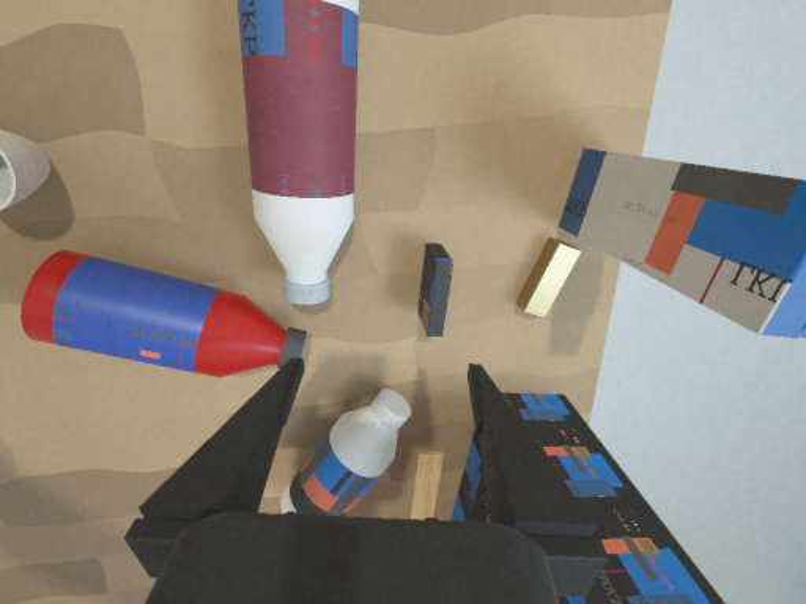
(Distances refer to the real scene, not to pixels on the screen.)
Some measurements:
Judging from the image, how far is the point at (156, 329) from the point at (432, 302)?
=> About 17 cm
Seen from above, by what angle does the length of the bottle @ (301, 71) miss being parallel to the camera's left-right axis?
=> About 86°
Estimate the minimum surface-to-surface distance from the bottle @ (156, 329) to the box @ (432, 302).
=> About 8 cm
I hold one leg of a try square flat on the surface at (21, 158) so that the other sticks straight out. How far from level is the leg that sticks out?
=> About 9°
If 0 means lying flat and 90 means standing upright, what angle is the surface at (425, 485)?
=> About 0°
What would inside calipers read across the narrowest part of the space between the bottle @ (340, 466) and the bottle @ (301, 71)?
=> About 9 cm
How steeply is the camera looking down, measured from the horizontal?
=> About 64°
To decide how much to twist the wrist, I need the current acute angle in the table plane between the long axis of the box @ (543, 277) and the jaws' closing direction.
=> About 71°
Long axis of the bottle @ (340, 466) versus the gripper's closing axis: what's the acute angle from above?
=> About 56°
